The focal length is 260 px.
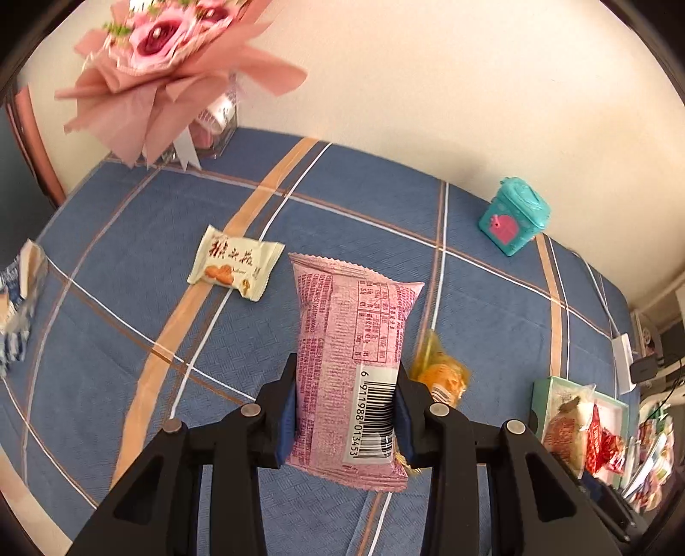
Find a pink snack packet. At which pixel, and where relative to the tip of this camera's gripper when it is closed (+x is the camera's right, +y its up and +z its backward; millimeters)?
[349,364], offset (3, 10, 39)

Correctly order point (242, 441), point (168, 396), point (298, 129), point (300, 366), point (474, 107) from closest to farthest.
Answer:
point (242, 441), point (300, 366), point (168, 396), point (474, 107), point (298, 129)

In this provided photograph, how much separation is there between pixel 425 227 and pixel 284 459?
308 millimetres

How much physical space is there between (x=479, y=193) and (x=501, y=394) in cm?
32.0

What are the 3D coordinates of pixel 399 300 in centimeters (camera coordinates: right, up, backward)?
(2.3, -0.2, -10.2)

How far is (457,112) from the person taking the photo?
0.282 metres

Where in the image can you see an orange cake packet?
(441,374)

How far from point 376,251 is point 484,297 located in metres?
0.141

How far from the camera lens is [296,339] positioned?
0.751 feet

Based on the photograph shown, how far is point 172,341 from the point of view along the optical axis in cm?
20.6

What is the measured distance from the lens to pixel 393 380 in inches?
3.59

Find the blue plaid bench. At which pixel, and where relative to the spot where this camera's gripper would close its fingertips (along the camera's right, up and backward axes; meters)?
[129, 334], offset (-0.212, -0.005, -0.068)

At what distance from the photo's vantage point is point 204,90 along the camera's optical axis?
171 mm

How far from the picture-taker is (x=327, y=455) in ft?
0.278

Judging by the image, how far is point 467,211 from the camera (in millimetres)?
353

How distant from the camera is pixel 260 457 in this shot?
62 millimetres

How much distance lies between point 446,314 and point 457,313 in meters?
0.014

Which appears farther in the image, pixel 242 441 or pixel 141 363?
pixel 141 363

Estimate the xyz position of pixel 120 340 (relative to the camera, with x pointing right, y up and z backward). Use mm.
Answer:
(-223, -46, -193)

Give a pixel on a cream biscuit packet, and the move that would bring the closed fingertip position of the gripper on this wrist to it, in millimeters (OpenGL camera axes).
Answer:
(236, 267), offset (-98, 59, -103)

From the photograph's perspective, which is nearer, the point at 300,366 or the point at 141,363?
the point at 300,366

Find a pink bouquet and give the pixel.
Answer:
(163, 56)
